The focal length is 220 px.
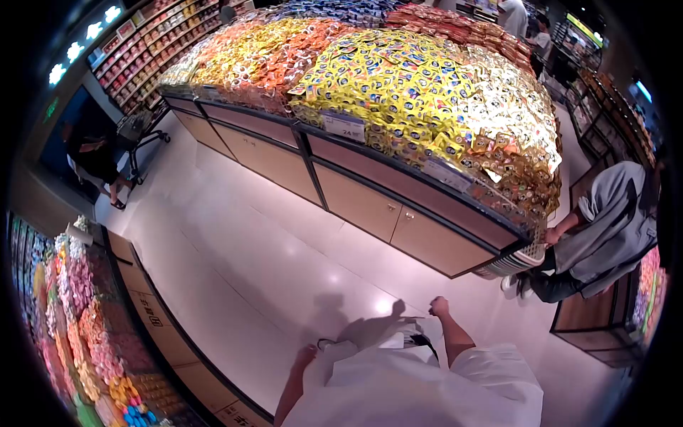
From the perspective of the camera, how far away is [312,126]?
777mm

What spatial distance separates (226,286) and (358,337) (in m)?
0.996

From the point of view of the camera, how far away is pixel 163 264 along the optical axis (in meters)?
1.451

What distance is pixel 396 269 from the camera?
1.355 meters

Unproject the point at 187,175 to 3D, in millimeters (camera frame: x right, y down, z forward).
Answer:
(-1566, -446, 1812)

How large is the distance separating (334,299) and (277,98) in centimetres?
109.7

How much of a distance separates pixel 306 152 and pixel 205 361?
1574 millimetres

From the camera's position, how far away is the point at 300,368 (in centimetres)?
49.1

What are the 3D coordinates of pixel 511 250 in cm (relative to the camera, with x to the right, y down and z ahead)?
(69.2, 12.9, 67.9)

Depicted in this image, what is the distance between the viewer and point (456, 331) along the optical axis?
0.417 m

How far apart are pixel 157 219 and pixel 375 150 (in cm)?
214.2

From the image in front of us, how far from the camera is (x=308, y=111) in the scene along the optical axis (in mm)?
733

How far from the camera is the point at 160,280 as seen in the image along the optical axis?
4.630 feet

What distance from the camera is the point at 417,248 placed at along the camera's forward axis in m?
1.214

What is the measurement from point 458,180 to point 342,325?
42.57 inches

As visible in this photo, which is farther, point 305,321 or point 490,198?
point 305,321

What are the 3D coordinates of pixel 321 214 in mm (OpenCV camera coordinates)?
(-130, -26, 1532)

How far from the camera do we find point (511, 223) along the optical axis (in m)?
0.558

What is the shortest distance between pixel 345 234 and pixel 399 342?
1091mm
